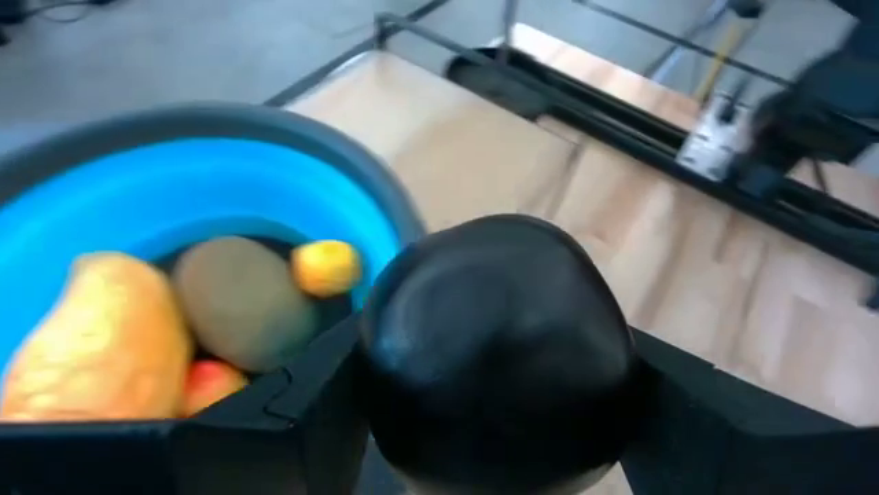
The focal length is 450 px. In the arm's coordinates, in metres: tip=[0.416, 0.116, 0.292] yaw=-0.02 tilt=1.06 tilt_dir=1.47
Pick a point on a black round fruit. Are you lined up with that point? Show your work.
Black round fruit: at (495, 349)
Where the gripper would land if lowered straight down: (484, 329)
Error right in the image ≈ -0.006 m, ignoring height (the point only appears right of the landing spot because of the viewpoint)
Error up in the image ≈ -0.021 m
Image right, in the arm's axes = (cos(yaw), sin(yaw)) = (cos(-0.02), sin(-0.02)) = (1.000, -0.020)
Image up, in the arm's axes = (-sin(yaw), cos(yaw)) = (0.020, 1.000)
Move = error right * image right + error up * image up = -0.006 * (1.000, -0.020) + (-0.021) * (0.020, 1.000) = (-0.006, -0.021) m
New position = tip + move = (0.416, 0.116) + (-0.006, -0.021) = (0.410, 0.095) m
Length of the move = sqrt((-0.006)^2 + (-0.021)^2) = 0.022 m
Lined up (within 0.02 m)? 0.022 >= 0.02, so no
